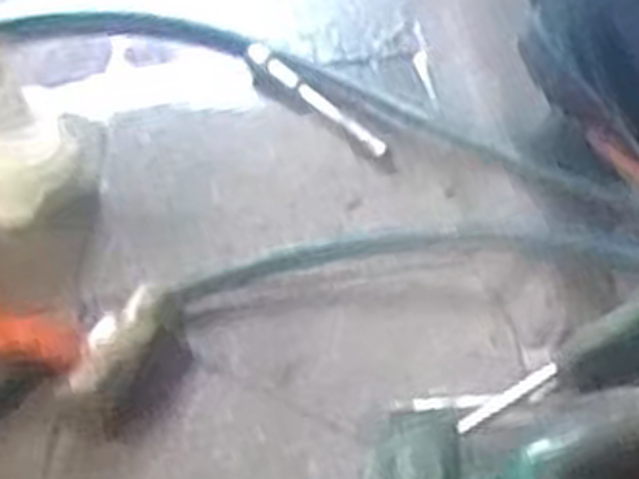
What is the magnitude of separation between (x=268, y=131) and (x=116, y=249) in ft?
0.558

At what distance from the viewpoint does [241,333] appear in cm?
96.6

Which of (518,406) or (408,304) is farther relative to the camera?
(408,304)

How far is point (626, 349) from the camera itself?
84.4 cm

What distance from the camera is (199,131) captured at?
115.8 centimetres

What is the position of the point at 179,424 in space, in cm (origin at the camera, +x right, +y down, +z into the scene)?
(-8.2, 10.9, 87.5)

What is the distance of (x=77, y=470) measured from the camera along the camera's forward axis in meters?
0.846

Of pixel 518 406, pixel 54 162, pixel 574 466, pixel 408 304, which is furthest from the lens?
pixel 54 162

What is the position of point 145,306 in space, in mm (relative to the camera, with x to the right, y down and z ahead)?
(-111, 43, 940)

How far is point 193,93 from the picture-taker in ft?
3.904

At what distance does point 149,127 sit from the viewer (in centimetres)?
115.9

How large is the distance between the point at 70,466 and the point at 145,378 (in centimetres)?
8.1

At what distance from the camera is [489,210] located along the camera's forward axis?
1.008m

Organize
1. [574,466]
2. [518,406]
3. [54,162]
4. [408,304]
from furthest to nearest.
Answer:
[54,162], [408,304], [518,406], [574,466]

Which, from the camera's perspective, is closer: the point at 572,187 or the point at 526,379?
the point at 526,379

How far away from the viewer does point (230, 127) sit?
1.164 meters

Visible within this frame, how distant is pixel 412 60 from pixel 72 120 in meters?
0.283

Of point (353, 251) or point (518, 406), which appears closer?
point (518, 406)

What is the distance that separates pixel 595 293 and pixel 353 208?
8.59 inches

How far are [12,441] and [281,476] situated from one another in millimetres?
161

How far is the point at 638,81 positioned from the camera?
1.369 feet

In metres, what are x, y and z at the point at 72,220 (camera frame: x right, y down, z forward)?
(-0.177, -0.014, 1.054)

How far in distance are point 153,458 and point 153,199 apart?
0.294 meters
